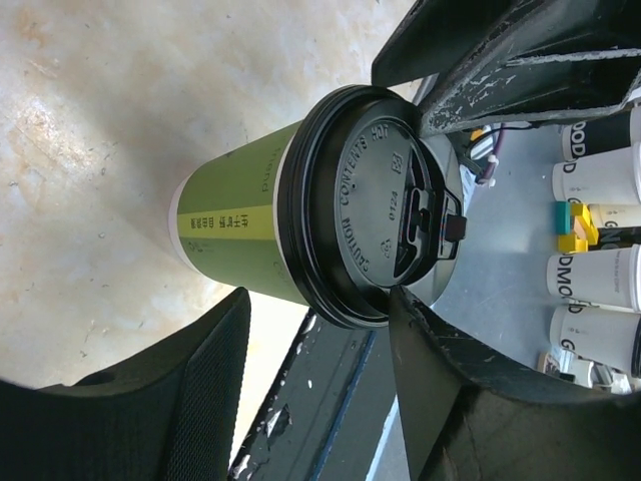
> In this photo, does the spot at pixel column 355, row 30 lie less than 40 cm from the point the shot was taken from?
Yes
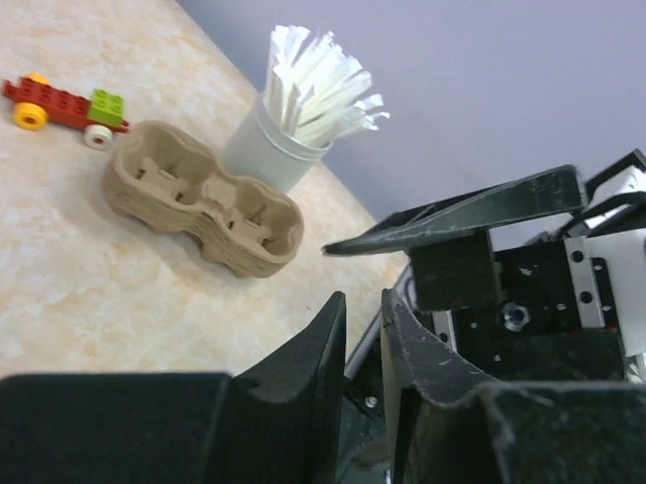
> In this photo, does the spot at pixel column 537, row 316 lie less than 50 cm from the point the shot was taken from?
Yes
